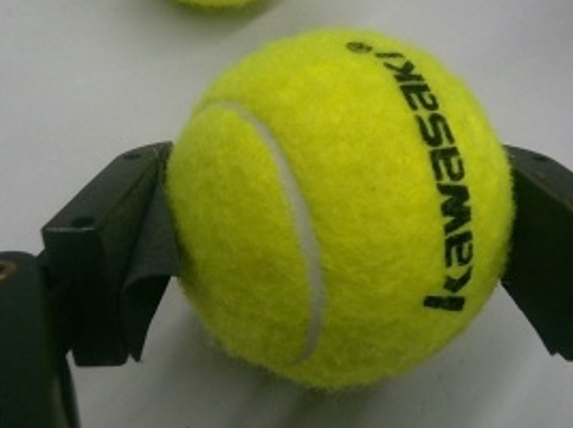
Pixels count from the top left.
1. Looking at this photo, what's the depth of the tennis ball at pixel (339, 171)? (Unit: centimeters) Round it. Tell me briefly.
Depth: 6 cm.
2. Quick check: width of the tennis ball at pixel (339, 171)? (Unit: centimeters) Round it. Answer in a sentence.
I'd say 5 cm.
